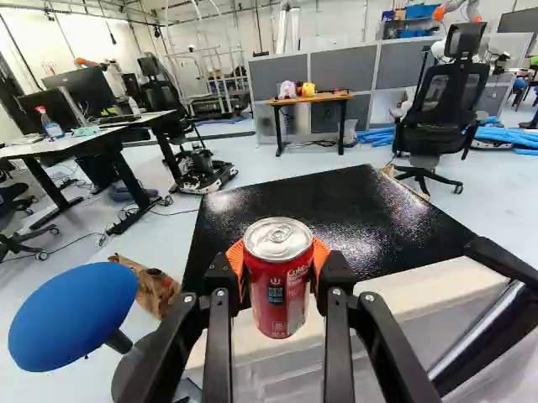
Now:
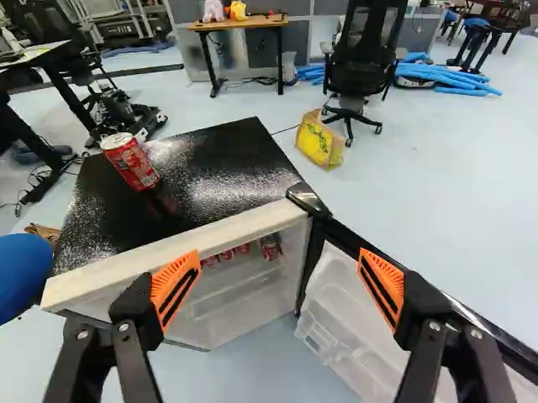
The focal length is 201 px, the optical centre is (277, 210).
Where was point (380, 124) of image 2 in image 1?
[460, 184]
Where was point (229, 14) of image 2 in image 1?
[300, 92]
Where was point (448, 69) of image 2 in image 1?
[526, 131]
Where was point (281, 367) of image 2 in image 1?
out of view
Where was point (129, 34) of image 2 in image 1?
[214, 110]
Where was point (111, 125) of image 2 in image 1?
[194, 175]
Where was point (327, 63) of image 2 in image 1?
[397, 126]
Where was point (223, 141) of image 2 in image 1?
[343, 186]
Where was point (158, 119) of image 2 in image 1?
[231, 172]
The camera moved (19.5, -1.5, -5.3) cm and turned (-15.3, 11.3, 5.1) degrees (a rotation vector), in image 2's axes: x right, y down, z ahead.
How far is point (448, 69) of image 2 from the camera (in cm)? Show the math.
Match in image 1: (526, 131)
Lens distortion: too large to triangulate
Estimated depth ≈ 253.3 cm
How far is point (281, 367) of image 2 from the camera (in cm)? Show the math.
Match in image 1: out of view, so can't triangulate
Estimated depth ≈ 85.6 cm
